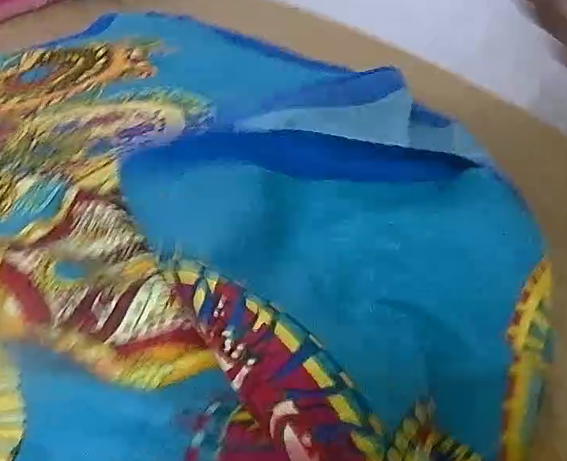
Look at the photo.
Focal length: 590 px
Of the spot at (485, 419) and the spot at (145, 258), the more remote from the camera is the spot at (145, 258).
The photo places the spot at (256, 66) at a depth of fifty-six centimetres.
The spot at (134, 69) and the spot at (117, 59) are four centimetres apart.
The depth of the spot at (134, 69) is fifty-seven centimetres.
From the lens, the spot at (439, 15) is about fifty-nine centimetres away.
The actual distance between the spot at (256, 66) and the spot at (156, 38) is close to seventeen centimetres.
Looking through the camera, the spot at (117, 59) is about sixty centimetres away.
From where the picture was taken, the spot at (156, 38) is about sixty-six centimetres away.
